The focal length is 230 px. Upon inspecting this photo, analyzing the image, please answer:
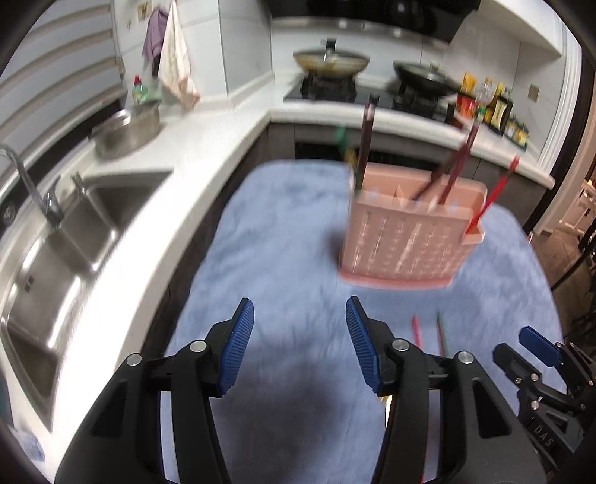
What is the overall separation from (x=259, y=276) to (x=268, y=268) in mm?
17

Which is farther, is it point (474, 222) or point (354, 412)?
point (474, 222)

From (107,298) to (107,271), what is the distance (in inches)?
1.99

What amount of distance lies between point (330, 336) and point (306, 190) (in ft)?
0.956

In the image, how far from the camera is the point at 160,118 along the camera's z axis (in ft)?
2.276

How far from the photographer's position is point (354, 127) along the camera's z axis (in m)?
0.660

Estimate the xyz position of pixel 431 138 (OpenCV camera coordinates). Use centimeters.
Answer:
(44.7, -34.7, 61.9)

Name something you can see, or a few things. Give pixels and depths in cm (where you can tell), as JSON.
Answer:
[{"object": "metal pot", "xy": [127, 130], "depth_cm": 45.3}, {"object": "stove", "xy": [367, 91]}, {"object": "sink", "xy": [67, 253]}, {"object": "counter", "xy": [194, 156], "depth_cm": 45.6}]

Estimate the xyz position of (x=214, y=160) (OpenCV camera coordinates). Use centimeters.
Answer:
(-17.7, -17.1, 44.0)

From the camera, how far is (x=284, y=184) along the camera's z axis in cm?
46.7

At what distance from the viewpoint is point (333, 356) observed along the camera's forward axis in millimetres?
243

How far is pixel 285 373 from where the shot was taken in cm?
23.1

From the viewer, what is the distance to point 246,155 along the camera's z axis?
551 mm

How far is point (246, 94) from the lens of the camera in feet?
2.409

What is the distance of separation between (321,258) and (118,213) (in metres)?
0.575

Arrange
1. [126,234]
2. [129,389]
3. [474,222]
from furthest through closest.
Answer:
1. [126,234]
2. [474,222]
3. [129,389]

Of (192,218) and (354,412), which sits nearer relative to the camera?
(354,412)

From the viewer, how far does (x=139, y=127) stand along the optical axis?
1.569ft
